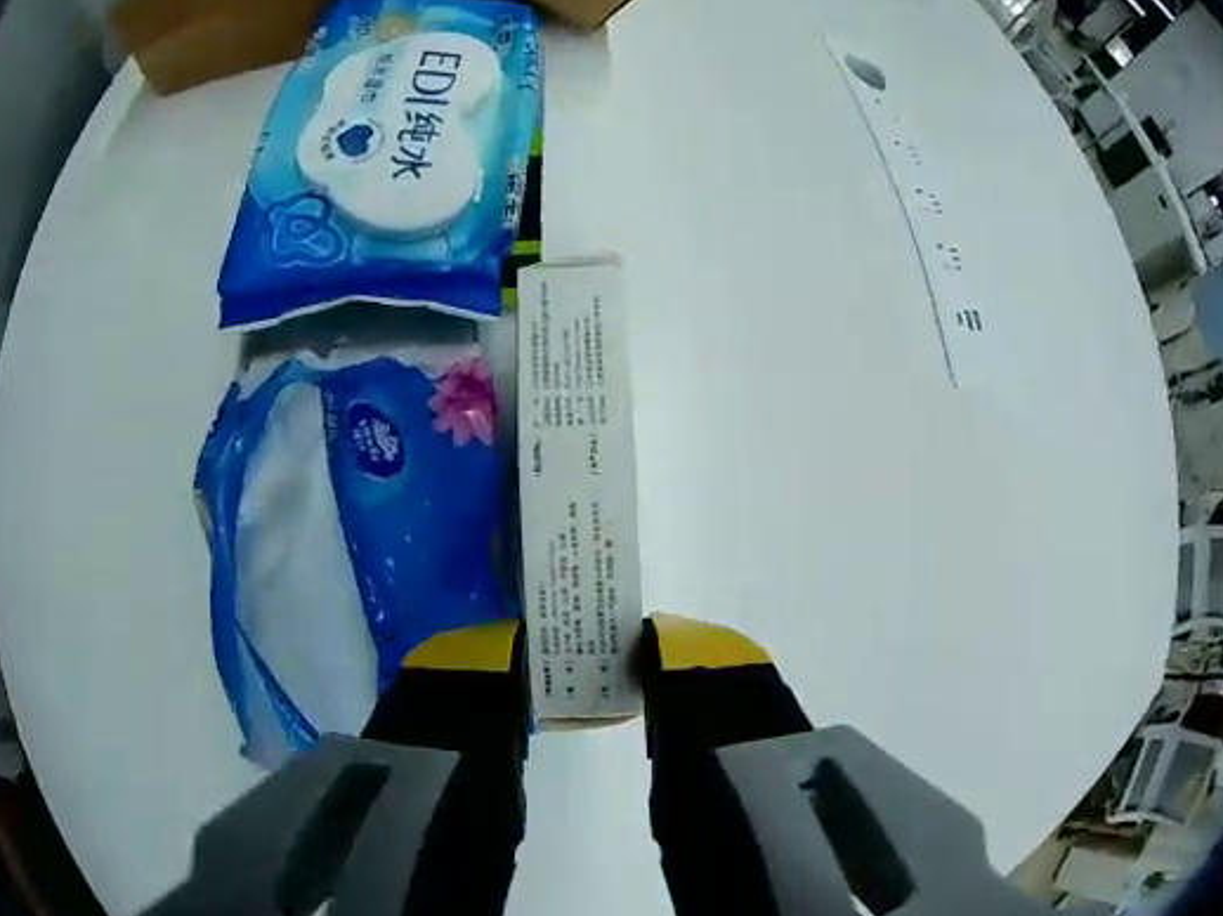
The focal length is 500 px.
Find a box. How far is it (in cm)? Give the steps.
Pixel: (579, 546)
Edges: (521, 496), (634, 490)
Span in the image = sqrt((634 - 521)^2 + (496 - 490)^2) = 113 px
True span ≈ 2.9 cm
Distance from the camera = focal length * true span / span in the image = 500 * 2.9 / 113 = 12.8 cm
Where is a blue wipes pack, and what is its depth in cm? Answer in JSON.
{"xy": [386, 180], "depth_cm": 15.4}
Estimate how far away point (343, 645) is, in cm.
10.2
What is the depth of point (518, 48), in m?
0.18
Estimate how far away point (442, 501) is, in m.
0.12
